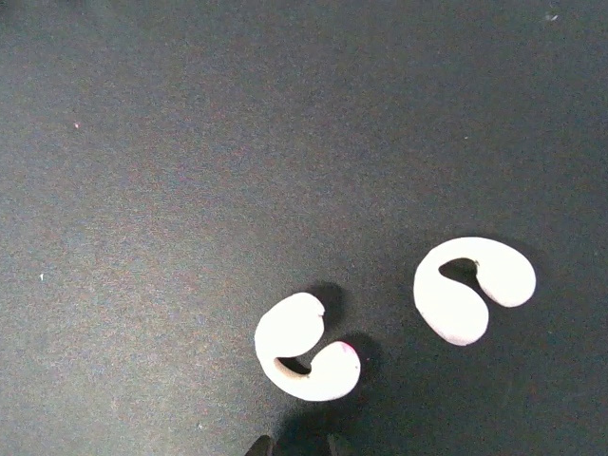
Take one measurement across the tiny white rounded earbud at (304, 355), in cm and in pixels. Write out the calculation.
True size ≈ 2.8 cm
Edges: (272, 308), (335, 398)
Size in the image = √((335 − 272)² + (398 − 308)²) = 110 px
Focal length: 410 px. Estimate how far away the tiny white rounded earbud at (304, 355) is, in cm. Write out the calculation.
Distance from the camera = focal length × true size / size in the image = 410 × 2.8 / 110 = 10.4 cm
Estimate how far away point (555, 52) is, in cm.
10.5
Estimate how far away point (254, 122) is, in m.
0.117
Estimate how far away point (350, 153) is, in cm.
11.3
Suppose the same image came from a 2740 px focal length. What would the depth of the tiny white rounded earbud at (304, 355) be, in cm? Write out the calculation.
Distance from the camera = focal length × true size / size in the image = 2740 × 2.8 / 110 = 69.7 cm
